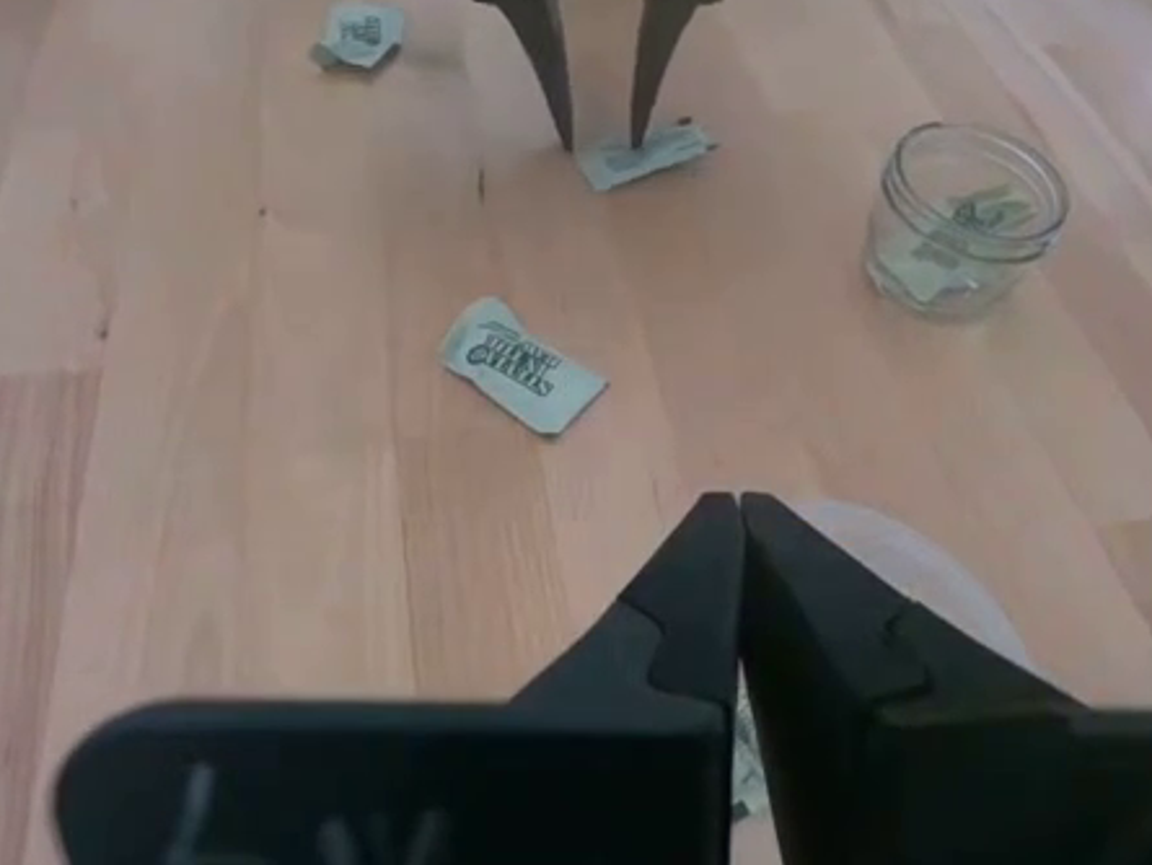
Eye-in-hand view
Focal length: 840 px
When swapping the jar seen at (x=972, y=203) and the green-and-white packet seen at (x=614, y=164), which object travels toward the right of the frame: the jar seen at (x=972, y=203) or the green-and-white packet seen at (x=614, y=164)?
the green-and-white packet
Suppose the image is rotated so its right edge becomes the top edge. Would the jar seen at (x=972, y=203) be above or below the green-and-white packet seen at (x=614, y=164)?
above
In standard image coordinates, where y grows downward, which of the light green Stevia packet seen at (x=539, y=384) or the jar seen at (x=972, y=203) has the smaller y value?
the jar
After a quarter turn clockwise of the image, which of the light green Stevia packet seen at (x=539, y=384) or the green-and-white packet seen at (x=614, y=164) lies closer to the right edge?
the green-and-white packet
